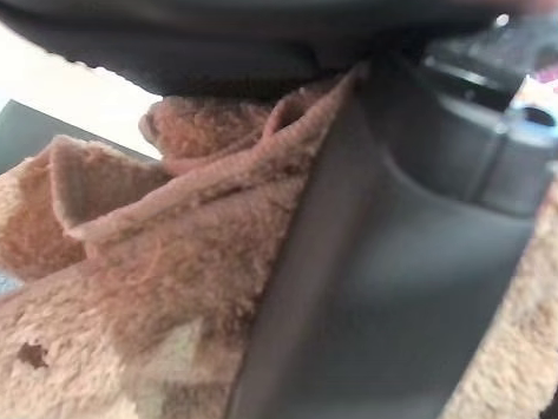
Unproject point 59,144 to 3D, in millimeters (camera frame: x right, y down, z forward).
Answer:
(-52, -16, 83)

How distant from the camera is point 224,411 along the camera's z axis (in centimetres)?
9.1

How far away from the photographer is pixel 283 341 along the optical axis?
8.1cm

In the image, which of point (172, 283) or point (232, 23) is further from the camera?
point (172, 283)

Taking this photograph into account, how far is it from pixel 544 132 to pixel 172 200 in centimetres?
7.5

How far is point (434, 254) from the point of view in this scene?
0.072 m

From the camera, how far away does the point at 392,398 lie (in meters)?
0.083

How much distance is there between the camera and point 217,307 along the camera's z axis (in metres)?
0.087

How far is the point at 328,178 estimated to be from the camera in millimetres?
72

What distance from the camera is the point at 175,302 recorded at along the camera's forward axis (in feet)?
0.281

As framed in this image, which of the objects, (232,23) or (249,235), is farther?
(249,235)

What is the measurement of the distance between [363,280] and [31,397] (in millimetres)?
76

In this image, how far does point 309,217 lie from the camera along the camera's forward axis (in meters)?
0.077

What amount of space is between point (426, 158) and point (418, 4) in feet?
0.084

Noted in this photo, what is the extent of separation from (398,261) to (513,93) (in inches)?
1.42

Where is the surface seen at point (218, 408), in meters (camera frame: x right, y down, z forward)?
(-0.015, 0.050, 0.091)
